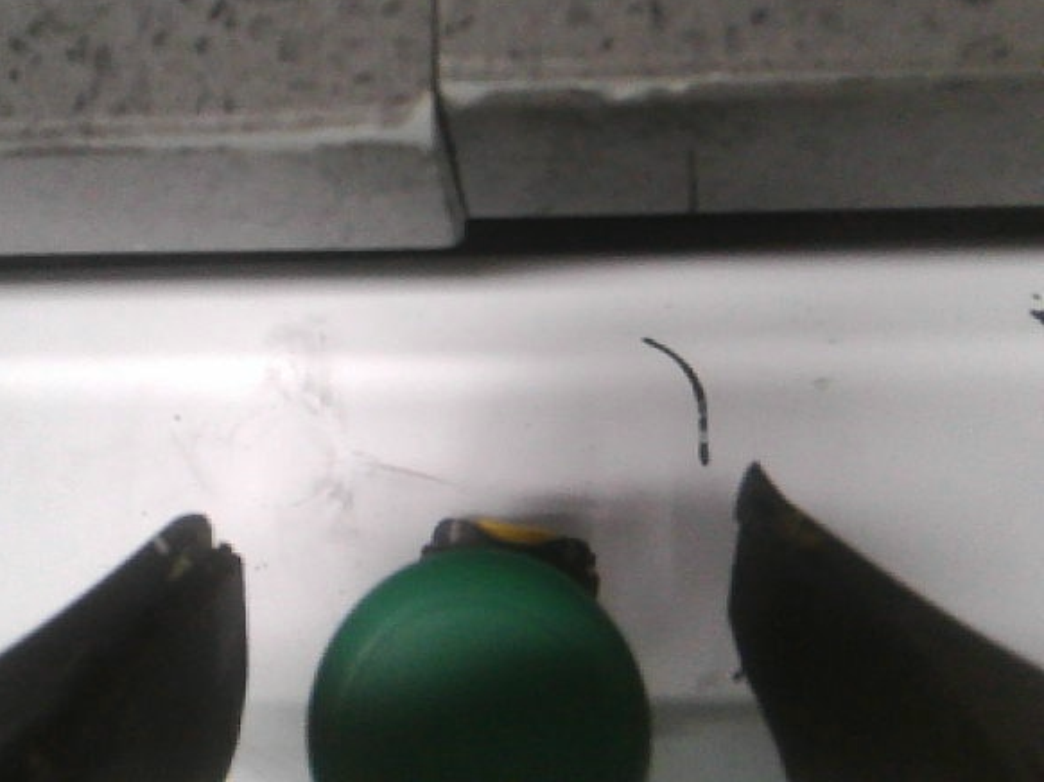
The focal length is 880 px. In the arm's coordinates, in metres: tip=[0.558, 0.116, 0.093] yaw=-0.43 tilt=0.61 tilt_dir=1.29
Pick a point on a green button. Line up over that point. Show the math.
Green button: at (479, 686)
Going straight down, the gripper lands at: (487, 573)
Gap right in the image ≈ 0.001 m
Gap up in the image ≈ -0.012 m
Image right, in the arm's axes = (cos(yaw), sin(yaw)) = (cos(-0.43), sin(-0.43)) = (0.909, -0.417)
Image up, in the arm's axes = (-sin(yaw), cos(yaw)) = (0.417, 0.909)
Move = gap right · image right + gap up · image up = 0.001 · (0.909, -0.417) + (-0.012) · (0.417, 0.909) = (-0.004, -0.011) m
Target = tip + move = (0.558, 0.116) + (-0.004, -0.011) = (0.554, 0.105) m
Length of the move = √((-0.004)² + (-0.011)²) = 0.012 m
Lined up before the move (within 0.02 m)? 0.012 < 0.02, so yes
